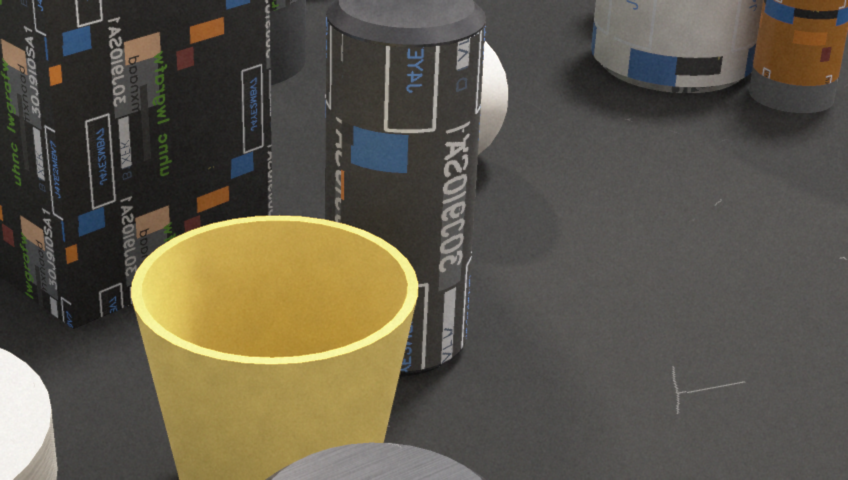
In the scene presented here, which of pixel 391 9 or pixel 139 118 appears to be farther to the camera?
pixel 139 118

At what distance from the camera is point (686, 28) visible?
74.8 cm

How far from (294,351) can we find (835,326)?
222mm

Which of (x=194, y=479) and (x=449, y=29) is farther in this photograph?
(x=449, y=29)

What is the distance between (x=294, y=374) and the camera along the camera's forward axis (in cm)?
40.5

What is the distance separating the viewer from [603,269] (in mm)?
610

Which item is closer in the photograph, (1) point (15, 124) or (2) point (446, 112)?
(2) point (446, 112)

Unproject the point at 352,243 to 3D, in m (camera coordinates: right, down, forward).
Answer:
(-0.023, 0.001, 0.468)

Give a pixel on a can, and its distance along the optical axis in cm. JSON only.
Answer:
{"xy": [409, 148], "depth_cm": 48.8}

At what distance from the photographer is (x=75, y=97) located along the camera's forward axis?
1.694 ft

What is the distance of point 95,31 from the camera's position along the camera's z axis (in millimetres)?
512

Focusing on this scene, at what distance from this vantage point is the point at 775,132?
2.407ft

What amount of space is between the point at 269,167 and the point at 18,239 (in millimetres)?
102

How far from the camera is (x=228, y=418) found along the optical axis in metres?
0.42

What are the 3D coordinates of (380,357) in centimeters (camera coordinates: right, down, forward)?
(-1.2, 3.3, 42.0)

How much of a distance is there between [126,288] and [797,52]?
0.36 metres

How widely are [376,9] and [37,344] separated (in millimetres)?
181

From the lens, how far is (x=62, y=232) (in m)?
0.54
